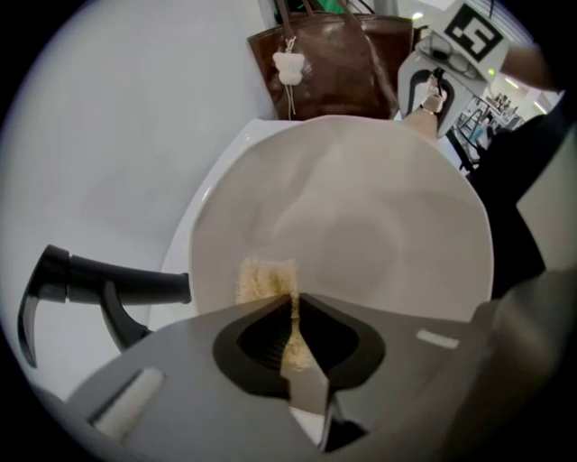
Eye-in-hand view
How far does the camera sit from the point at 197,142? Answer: ~193 mm
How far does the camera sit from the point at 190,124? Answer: ~165 mm
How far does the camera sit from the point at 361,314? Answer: ~70 mm
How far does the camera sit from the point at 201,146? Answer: ~204 mm
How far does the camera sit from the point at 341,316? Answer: ~71 mm
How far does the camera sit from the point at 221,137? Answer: ~235 mm
